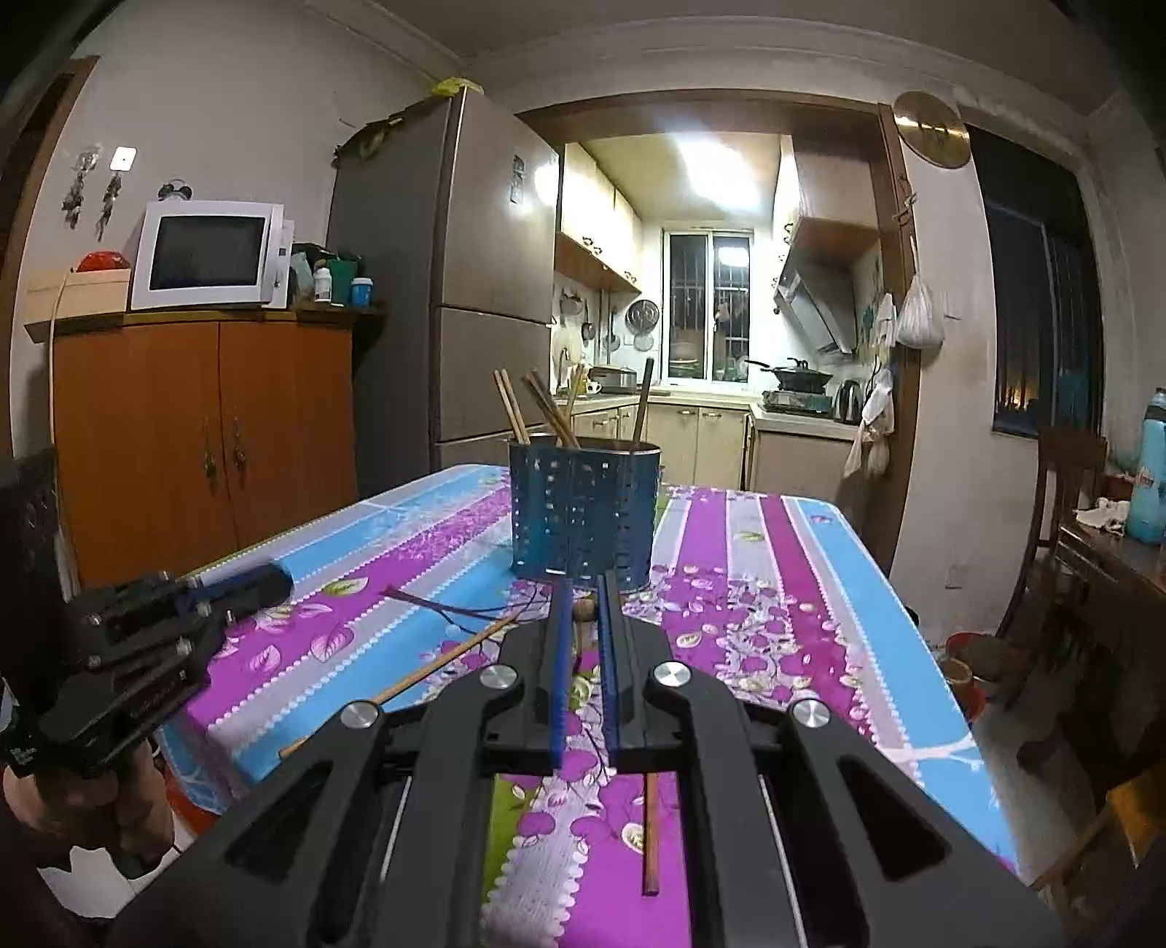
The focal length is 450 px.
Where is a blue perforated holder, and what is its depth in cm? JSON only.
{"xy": [581, 508], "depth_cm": 41.5}
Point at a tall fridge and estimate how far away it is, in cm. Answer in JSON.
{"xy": [447, 195], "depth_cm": 94.6}
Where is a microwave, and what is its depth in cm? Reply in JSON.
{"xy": [248, 238], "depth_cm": 65.1}
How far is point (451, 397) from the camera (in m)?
1.098
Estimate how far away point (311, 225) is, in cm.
112.4
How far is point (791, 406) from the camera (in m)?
2.126
